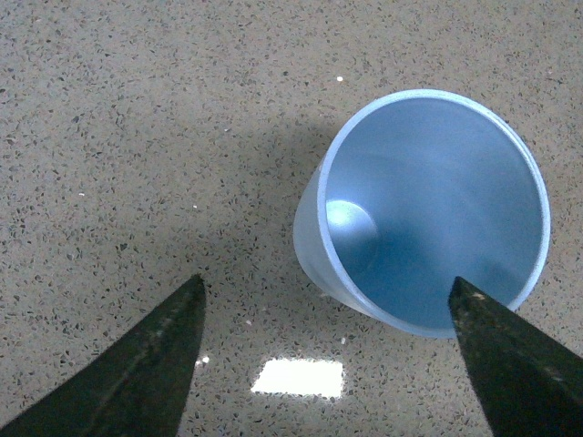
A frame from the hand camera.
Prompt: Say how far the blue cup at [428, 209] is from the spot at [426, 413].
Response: 0.119 metres

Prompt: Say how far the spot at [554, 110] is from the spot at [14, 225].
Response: 0.345 metres

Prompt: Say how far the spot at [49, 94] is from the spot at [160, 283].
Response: 0.120 metres

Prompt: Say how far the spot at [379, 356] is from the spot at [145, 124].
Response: 0.185 metres

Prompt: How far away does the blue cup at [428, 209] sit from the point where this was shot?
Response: 0.166 metres

